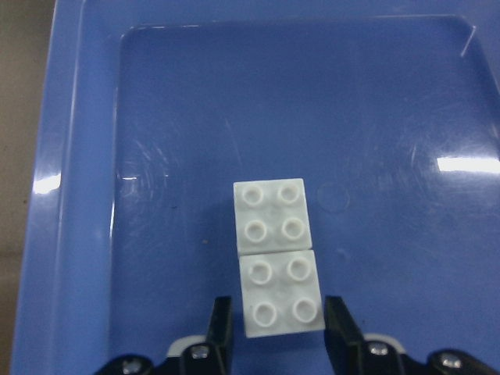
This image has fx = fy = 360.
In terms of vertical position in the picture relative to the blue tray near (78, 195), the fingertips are further down.
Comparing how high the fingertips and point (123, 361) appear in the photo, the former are higher.
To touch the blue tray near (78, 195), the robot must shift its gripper 9 cm left, 5 cm up and 1 cm forward.
